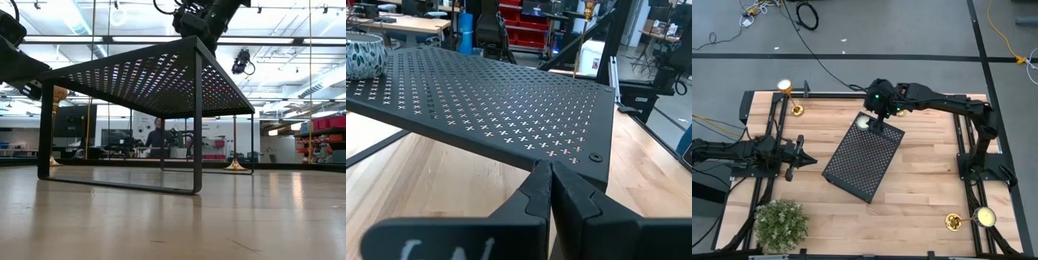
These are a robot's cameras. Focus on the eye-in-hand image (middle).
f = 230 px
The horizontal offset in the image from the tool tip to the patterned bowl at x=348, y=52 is 17.5 centimetres left.
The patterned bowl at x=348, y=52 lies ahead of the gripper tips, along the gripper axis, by 12.2 centimetres.
